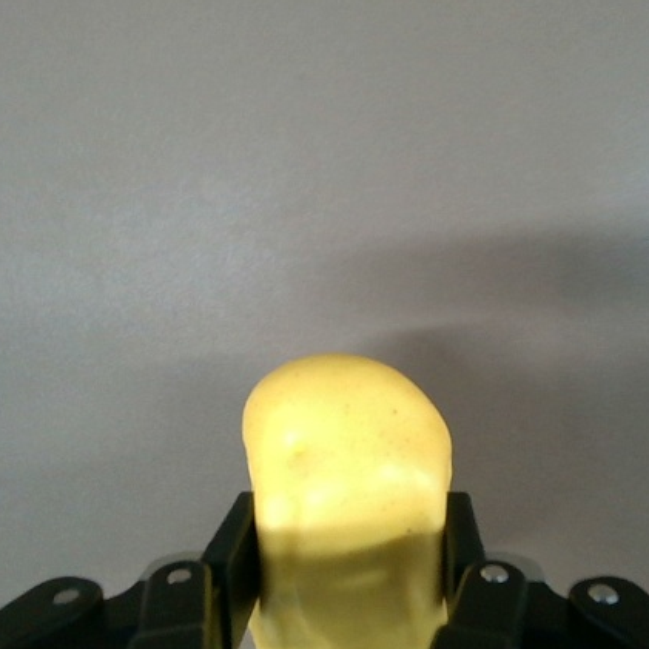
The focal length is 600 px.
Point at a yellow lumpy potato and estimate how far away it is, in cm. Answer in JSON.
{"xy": [347, 441], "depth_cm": 13.5}
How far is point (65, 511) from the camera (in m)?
0.24
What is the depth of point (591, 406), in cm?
23.8
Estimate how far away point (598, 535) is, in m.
0.24
